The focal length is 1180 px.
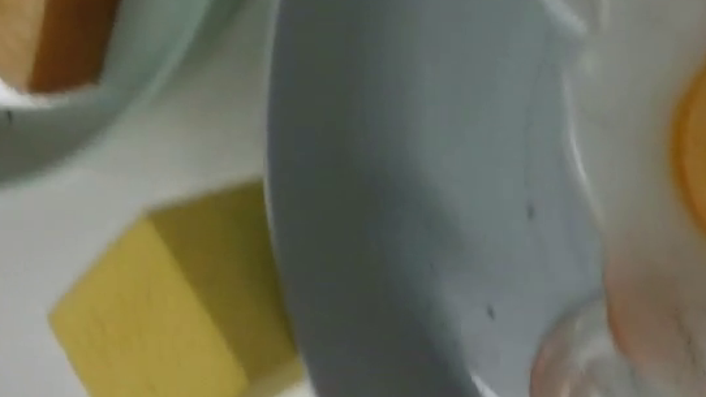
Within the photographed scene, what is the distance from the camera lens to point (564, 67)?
19.9 cm

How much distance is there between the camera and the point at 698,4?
165mm

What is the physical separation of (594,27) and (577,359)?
0.060 metres

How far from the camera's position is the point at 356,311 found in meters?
0.226

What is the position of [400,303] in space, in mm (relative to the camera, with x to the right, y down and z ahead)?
(9, 20, 226)

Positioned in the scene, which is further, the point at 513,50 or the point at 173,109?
the point at 173,109

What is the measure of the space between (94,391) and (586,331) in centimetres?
9.3

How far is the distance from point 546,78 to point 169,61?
0.072 m

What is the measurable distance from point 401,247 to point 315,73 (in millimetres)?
37

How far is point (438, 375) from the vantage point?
0.225m

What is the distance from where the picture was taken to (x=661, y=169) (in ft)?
0.570

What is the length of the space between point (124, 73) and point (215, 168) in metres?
0.028

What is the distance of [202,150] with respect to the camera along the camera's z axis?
254mm

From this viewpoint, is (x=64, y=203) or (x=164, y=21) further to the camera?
(x=64, y=203)

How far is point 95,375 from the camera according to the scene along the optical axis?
0.763ft

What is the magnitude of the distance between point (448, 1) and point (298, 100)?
0.033m

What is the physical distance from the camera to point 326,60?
8.58 inches

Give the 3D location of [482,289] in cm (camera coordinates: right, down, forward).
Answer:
(2.4, 1.7, 21.8)

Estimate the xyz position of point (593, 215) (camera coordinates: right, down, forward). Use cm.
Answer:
(4.1, 0.3, 20.1)

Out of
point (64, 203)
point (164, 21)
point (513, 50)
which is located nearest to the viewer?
point (513, 50)

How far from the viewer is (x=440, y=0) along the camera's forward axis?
8.25 inches

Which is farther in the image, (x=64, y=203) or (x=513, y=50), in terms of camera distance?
(x=64, y=203)

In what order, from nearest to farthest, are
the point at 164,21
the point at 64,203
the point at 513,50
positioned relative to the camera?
the point at 513,50
the point at 164,21
the point at 64,203
